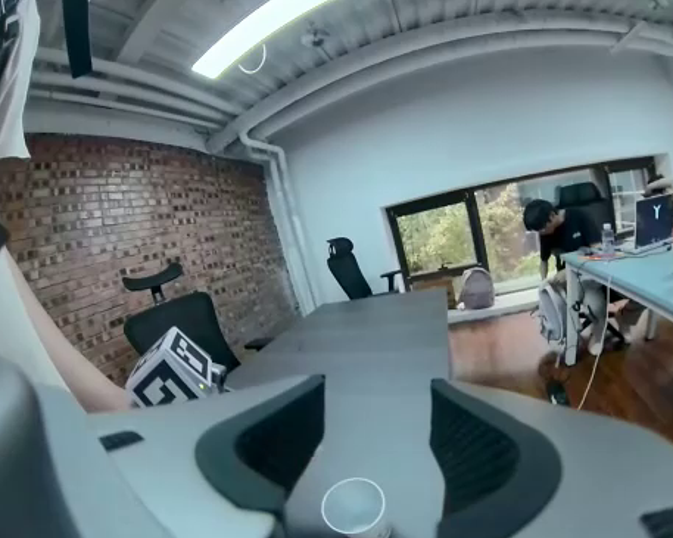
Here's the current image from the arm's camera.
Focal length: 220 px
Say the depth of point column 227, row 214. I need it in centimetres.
215

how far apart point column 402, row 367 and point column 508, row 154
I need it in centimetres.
222

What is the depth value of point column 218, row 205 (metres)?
2.07

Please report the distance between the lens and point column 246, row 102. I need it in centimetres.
207

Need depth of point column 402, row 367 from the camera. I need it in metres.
0.56

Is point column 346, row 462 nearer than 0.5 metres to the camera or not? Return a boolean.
True

